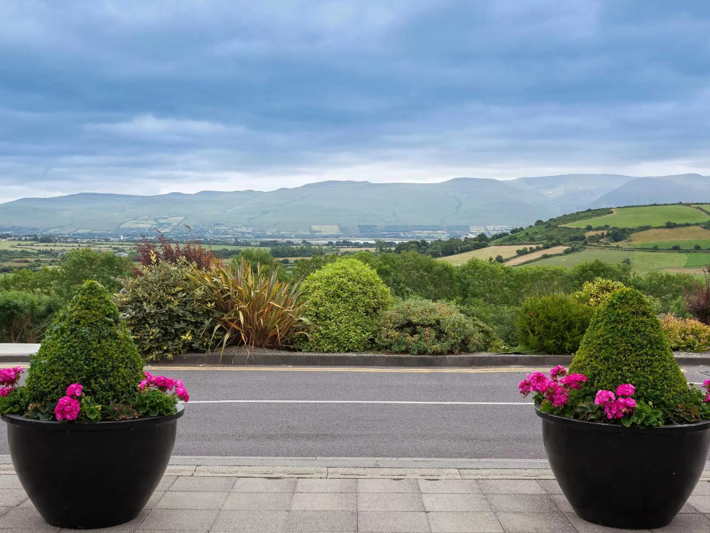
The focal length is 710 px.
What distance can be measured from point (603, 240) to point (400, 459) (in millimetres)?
49625

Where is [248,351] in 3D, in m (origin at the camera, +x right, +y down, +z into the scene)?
(-1.99, 1.58, 13.27)

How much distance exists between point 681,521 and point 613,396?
116cm

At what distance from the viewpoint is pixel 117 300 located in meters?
13.3

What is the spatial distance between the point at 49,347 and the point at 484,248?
4986cm

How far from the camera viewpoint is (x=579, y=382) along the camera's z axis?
5.21 metres

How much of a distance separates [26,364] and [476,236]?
5304 centimetres

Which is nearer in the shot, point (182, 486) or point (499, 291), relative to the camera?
point (182, 486)

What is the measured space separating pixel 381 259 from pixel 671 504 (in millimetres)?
25465

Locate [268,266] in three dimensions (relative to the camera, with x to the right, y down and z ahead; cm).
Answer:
(-294, 1, 2405)

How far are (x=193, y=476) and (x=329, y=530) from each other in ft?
5.63

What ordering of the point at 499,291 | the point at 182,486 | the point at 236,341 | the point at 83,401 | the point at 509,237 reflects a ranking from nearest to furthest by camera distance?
the point at 83,401
the point at 182,486
the point at 236,341
the point at 499,291
the point at 509,237

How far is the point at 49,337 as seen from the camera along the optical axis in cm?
513

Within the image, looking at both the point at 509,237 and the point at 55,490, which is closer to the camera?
the point at 55,490

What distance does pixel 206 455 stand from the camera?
282 inches

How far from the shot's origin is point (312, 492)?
5742mm

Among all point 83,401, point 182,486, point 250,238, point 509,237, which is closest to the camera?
point 83,401

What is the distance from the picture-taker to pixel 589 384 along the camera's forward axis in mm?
5227

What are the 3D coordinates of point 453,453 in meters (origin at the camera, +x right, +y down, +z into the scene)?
(1.02, 1.94, 7.38)

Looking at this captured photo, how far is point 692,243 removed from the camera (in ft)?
169

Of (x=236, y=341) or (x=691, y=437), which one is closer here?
(x=691, y=437)

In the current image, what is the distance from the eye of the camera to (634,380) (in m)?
5.06

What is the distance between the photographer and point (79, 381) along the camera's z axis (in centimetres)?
498
